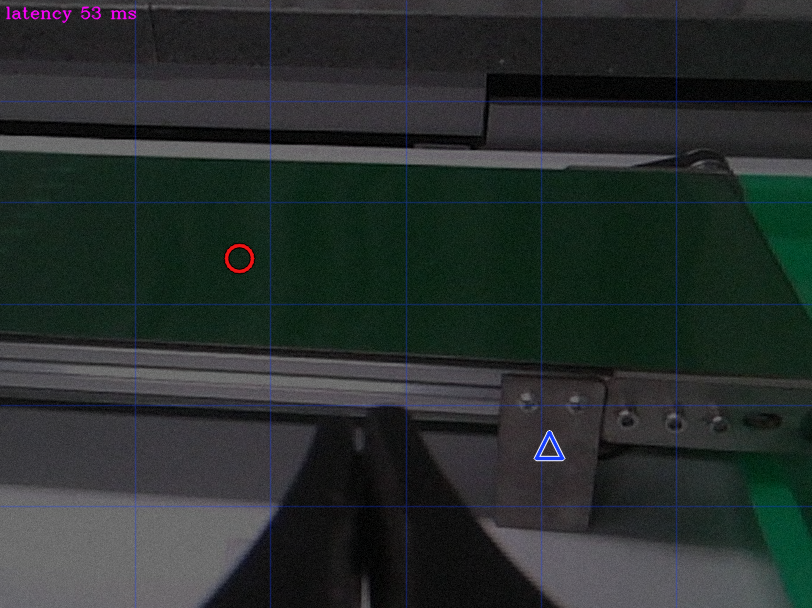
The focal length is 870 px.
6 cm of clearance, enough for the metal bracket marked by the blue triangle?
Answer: yep
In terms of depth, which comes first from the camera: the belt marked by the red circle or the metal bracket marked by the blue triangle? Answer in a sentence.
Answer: In this photo, of the belt marked by the red circle and the metal bracket marked by the blue triangle, the one closer to the camera is the metal bracket.
